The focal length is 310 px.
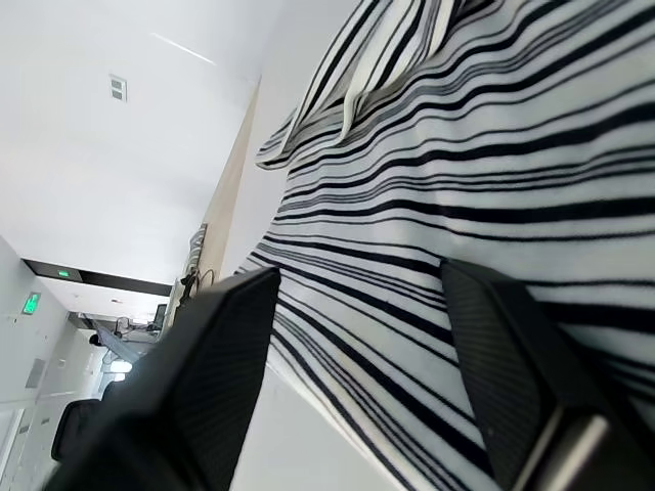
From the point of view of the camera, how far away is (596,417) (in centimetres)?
4.8

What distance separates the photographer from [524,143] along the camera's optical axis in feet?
0.332

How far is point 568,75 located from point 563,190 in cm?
3.8

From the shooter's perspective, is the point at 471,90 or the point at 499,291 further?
the point at 471,90

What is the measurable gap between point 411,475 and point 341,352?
0.055 m

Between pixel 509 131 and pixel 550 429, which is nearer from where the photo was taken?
pixel 550 429

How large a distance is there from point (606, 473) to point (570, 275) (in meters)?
0.052

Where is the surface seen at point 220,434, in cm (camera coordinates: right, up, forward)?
(-2.4, -3.6, 6.4)

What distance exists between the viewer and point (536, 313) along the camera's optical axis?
0.067 m

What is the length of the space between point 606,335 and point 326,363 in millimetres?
102

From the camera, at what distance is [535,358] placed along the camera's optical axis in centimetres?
5.7

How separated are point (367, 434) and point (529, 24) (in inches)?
6.08

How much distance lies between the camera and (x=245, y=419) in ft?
0.247

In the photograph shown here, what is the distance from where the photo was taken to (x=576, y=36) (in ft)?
0.308

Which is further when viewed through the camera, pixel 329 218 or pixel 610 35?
pixel 329 218

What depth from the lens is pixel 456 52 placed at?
130 mm

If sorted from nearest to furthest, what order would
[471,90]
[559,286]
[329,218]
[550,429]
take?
[550,429], [559,286], [471,90], [329,218]

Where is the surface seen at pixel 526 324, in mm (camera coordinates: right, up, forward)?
(38, -13, 63)

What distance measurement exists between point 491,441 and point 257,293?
66 millimetres

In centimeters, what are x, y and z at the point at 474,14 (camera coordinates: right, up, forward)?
(5.5, 10.1, 12.5)

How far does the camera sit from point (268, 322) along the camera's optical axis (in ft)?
0.294

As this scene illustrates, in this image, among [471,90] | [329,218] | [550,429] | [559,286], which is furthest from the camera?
[329,218]

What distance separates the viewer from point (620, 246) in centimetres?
7.6
